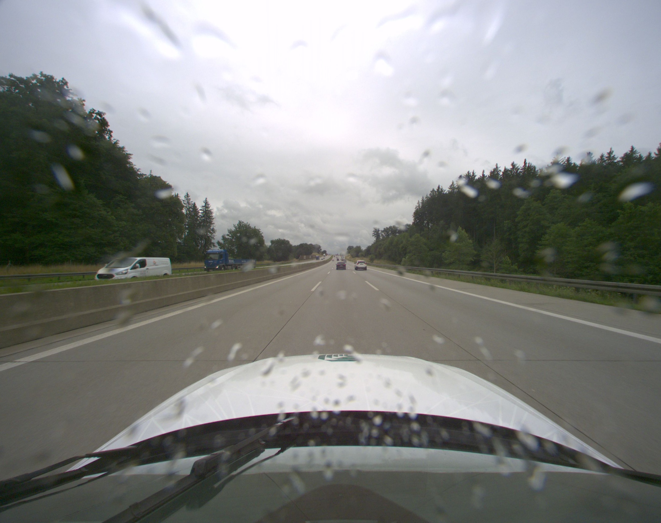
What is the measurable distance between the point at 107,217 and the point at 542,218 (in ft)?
278

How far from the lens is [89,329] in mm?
5928

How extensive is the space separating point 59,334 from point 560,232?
54.3 m

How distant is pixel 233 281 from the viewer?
14984 mm

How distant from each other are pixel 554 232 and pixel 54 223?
240 ft

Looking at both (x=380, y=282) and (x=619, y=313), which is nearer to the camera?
(x=619, y=313)

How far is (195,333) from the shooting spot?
213 inches

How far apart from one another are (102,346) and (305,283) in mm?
12857

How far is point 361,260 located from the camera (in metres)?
40.4

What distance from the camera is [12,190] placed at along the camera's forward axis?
1409 inches

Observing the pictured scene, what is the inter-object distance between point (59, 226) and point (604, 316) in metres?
61.9

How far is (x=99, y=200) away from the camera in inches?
1566

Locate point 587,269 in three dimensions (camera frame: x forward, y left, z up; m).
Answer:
(32.30, -32.96, -1.23)

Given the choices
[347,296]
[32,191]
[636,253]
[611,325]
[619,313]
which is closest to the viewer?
[611,325]

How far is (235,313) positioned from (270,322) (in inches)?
72.1

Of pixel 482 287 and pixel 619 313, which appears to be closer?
pixel 619 313

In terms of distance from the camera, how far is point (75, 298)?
20.0ft

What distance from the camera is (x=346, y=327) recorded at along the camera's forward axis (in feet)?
19.2

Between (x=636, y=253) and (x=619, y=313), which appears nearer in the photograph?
(x=619, y=313)

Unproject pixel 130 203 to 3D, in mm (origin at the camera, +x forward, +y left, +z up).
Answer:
(50665, 41894, 11378)

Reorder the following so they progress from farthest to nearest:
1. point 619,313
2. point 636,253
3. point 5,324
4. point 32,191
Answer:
point 32,191 > point 636,253 > point 619,313 > point 5,324

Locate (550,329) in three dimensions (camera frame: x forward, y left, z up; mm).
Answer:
(5396, -4693, -1490)

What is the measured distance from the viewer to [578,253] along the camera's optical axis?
123 feet
